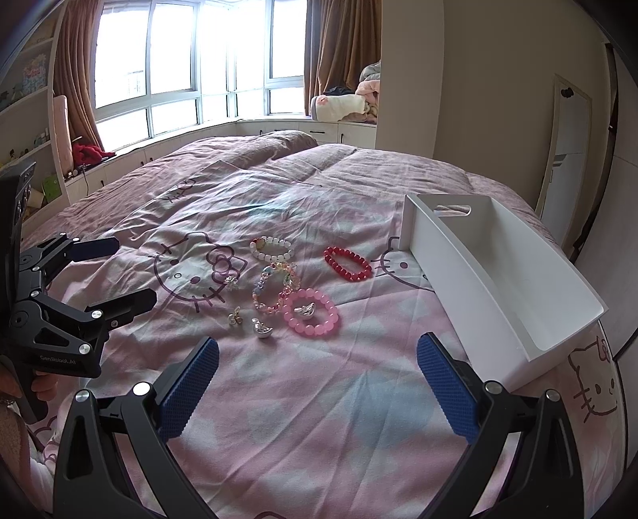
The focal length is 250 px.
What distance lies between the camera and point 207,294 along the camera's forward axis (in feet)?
1.012

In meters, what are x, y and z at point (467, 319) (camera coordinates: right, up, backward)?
(0.164, -0.059, -0.231)

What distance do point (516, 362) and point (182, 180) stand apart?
0.729 meters

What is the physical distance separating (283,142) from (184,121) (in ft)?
6.967

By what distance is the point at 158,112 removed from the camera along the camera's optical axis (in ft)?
5.674

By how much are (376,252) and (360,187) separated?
274 mm

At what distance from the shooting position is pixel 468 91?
1006mm

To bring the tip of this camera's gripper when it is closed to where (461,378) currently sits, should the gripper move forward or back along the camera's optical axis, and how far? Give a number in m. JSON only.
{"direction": "back", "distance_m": 0.057}

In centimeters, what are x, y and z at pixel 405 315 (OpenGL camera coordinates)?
(10.8, -6.1, -28.8)

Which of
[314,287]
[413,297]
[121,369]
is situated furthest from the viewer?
[314,287]

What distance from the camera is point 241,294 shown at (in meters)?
0.320

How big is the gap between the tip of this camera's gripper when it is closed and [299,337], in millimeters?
159

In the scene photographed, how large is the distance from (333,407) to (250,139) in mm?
1087

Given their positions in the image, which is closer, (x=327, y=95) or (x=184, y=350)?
(x=184, y=350)

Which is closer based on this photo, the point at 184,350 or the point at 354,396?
the point at 354,396

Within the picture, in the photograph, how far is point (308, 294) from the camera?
0.331 meters

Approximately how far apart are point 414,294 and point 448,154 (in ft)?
4.701

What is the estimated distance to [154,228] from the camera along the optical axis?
0.418 meters

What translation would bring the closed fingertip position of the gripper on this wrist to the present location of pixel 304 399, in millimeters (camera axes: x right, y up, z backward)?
(-14, -91, -82)

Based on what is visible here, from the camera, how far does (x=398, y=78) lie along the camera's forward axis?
1091mm

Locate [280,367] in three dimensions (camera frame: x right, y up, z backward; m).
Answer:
(-0.040, -0.108, -0.243)

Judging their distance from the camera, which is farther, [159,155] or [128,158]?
[159,155]

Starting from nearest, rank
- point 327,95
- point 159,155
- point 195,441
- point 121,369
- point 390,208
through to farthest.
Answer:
point 195,441 → point 121,369 → point 390,208 → point 159,155 → point 327,95

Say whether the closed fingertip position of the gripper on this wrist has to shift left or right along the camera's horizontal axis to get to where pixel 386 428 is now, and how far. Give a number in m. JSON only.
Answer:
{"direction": "right", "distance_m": 0.060}

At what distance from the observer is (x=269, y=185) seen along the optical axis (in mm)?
558

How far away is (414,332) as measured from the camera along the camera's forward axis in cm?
26.5

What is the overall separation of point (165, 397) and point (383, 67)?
5.467ft
